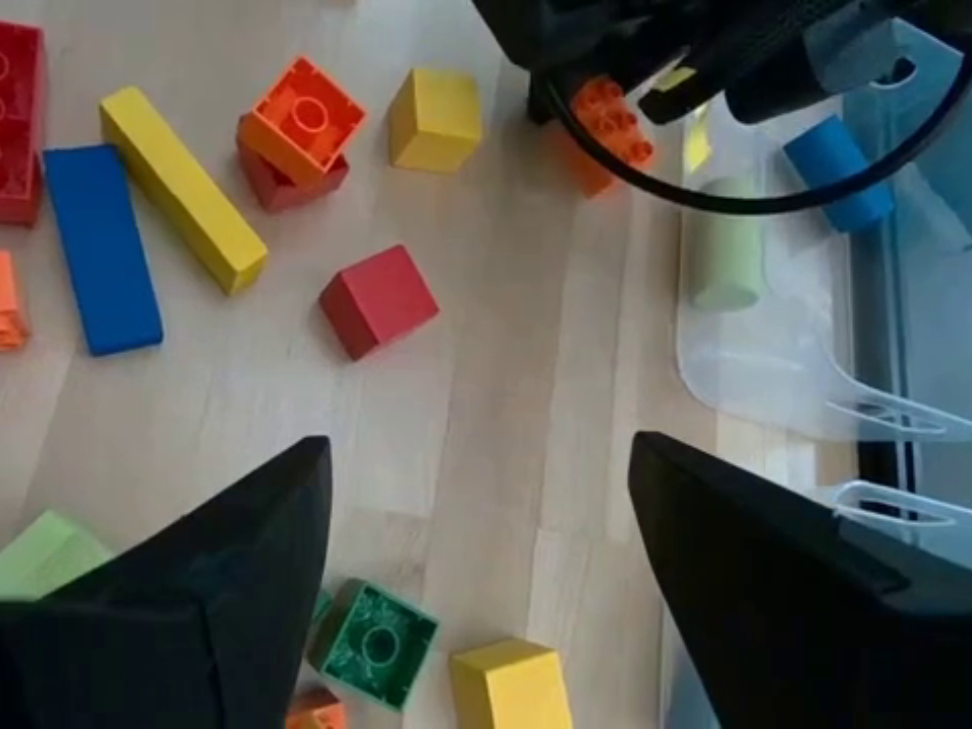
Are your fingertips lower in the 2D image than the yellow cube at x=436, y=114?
yes
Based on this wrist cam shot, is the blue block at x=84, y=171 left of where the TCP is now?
yes
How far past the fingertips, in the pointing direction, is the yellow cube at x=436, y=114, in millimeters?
193 millimeters
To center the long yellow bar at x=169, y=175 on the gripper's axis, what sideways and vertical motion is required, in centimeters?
9.8 centimeters to the left; 3.8 centimeters up
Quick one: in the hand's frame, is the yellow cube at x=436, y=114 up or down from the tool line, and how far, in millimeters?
58 millimeters up
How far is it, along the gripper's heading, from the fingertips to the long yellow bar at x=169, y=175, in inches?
5.6 inches
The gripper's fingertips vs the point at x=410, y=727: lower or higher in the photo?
higher
